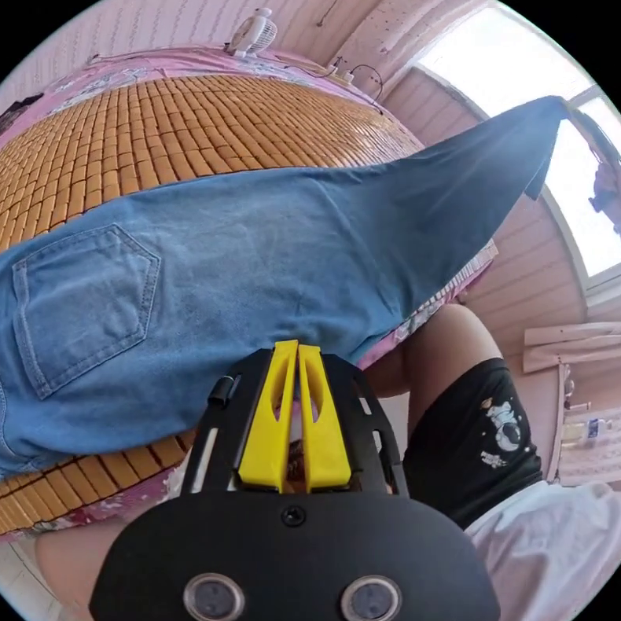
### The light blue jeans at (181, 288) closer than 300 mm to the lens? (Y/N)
Y.

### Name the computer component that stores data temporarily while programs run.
RAM

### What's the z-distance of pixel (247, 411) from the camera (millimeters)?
74

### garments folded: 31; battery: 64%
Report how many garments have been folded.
31 garments have been folded.

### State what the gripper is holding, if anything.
Nothing that can be seen

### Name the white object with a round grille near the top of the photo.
It is a small electric fan.

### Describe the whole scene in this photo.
A pair of blue jeans lies across a bed covered with a brown tiled mat, in a room with pink walls and a bright window. A black gripper with yellow fingers points toward the jeans from the bottom of the view. A person in black shorts is beside the bed, and a small white fan stands at the far side.

